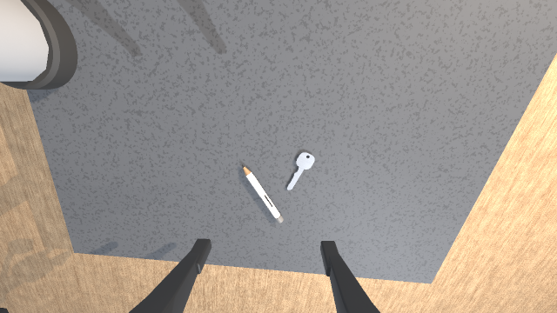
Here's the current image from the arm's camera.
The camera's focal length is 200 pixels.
which one closer to camera, the spot at pixel [50, 88] or the spot at pixel [101, 185]? Tell me briefly. Should be the spot at pixel [50, 88].
Looking at this photo, what's the depth of the key at [302, 166]? Tell me briefly. That's 0.234 meters.
distance camera the pencil at [263, 195]
Tell me briefly. That's 0.241 meters.
Say the depth of the spot at pixel [39, 263]. Tell me briefly. That's 1.275 meters.
